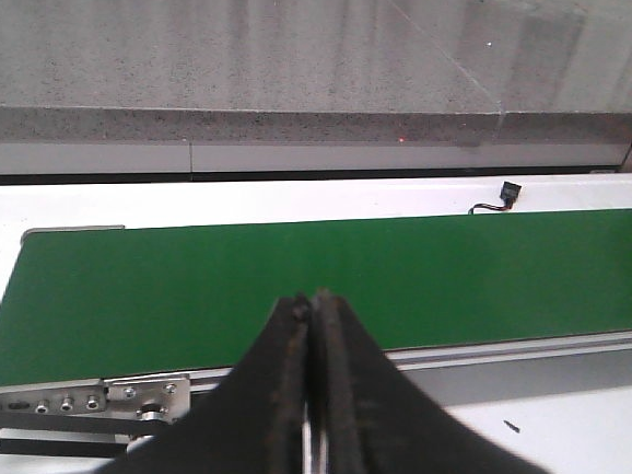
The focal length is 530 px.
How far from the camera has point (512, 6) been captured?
1.077m

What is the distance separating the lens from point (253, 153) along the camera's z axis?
633mm

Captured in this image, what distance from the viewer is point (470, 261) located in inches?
18.13

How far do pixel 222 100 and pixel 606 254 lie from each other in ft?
1.369

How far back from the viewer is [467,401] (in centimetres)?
43.6

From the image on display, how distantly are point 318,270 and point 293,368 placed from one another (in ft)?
1.144

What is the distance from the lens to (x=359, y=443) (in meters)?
0.066

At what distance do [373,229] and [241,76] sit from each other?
0.297 meters

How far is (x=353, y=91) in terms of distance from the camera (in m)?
0.656

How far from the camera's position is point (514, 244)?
19.03 inches

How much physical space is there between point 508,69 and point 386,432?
0.801 metres

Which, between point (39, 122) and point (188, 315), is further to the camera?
point (39, 122)

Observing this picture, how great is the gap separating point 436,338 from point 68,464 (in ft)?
0.863

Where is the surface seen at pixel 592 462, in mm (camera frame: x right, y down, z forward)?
(200, 163, 404)

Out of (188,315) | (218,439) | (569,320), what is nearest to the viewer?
(218,439)

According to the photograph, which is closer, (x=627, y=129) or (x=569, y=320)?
(x=569, y=320)

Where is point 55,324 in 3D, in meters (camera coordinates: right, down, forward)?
(-0.176, 0.059, 0.367)

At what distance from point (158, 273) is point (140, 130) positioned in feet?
0.753

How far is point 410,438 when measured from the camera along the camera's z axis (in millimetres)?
65

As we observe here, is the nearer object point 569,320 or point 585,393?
point 569,320

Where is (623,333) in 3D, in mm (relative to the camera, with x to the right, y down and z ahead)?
(232, 72, 415)

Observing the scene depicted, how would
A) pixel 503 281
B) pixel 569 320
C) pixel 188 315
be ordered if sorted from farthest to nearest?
pixel 503 281
pixel 569 320
pixel 188 315

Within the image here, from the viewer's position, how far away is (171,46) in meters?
0.712
